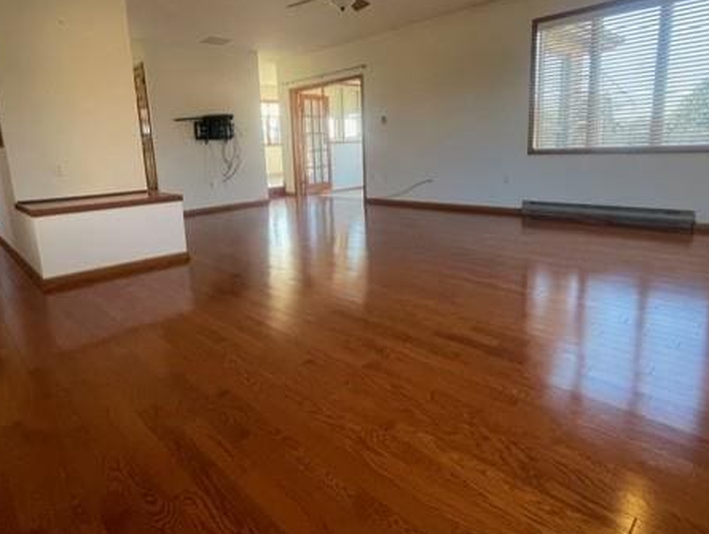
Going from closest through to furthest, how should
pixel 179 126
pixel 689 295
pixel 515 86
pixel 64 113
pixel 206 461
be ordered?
pixel 206 461 → pixel 689 295 → pixel 64 113 → pixel 515 86 → pixel 179 126

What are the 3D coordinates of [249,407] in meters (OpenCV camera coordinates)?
(-0.43, 0.55, 1.74)

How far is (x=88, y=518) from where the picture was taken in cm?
124

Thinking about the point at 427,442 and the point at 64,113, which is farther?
the point at 64,113

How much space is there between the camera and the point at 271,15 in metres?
4.89

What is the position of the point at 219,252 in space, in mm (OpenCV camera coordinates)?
(-1380, -163, 4179)

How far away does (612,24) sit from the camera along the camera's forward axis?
426 centimetres

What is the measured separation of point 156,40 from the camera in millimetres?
5696

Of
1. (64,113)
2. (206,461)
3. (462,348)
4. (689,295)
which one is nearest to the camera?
(206,461)

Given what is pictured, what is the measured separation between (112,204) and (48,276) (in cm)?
71

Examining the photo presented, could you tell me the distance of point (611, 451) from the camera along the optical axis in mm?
1489

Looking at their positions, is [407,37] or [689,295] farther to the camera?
[407,37]

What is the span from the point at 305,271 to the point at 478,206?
327 centimetres

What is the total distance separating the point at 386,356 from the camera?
211 centimetres

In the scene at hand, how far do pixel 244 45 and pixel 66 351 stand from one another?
575cm

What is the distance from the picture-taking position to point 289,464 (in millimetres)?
1445

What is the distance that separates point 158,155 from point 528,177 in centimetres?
526

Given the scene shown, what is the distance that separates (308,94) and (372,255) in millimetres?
5373

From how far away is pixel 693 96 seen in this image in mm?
4015

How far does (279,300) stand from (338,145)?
6.78 m

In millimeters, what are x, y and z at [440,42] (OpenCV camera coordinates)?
(1175, -3108, 5511)

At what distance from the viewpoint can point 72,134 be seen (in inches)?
138

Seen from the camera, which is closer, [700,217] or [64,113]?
[64,113]
